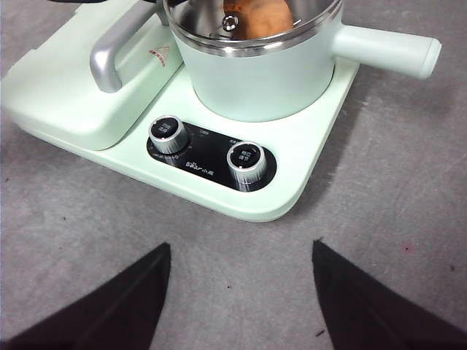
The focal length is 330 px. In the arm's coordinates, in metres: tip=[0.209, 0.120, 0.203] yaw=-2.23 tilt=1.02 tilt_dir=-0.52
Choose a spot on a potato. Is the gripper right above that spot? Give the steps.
Potato: at (255, 14)
Spot straight below the gripper: (285, 342)
Error right in the picture ~ 0.005 m (measured in the arm's xy plane; from this camera angle, the point appears left of the landing spot)
Error up in the picture ~ 0.230 m
Picture right, in the arm's axes = (cos(yaw), sin(yaw)) = (cos(-2.23), sin(-2.23)) = (-0.612, -0.790)
Picture up, in the arm's axes = (-sin(yaw), cos(yaw)) = (0.790, -0.612)
Move = error right * picture right + error up * picture up = 0.005 * (-0.612, -0.790) + 0.230 * (0.790, -0.612) = (0.179, -0.145) m
Target = tip + move = (0.209, 0.120) + (0.179, -0.145) = (0.388, -0.025) m
Distance to move = sqrt(0.179**2 + (-0.145)**2) = 0.230 m
Lined up (within 0.02 m)? 0.230 >= 0.02, so no
